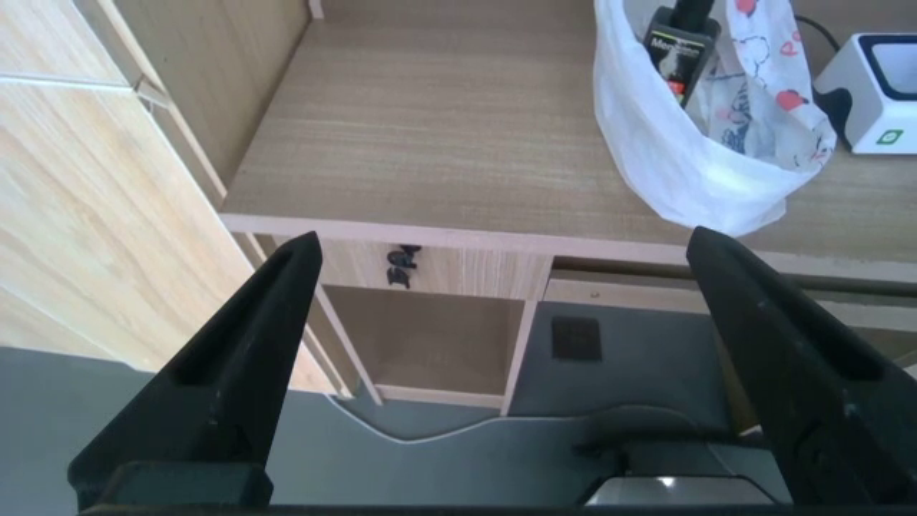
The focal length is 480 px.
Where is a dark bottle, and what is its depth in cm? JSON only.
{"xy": [682, 33], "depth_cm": 41.9}
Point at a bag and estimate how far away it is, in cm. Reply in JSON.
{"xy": [718, 179], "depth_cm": 34.7}
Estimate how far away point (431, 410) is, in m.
1.039
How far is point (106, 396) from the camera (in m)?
1.098
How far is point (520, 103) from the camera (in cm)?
51.2
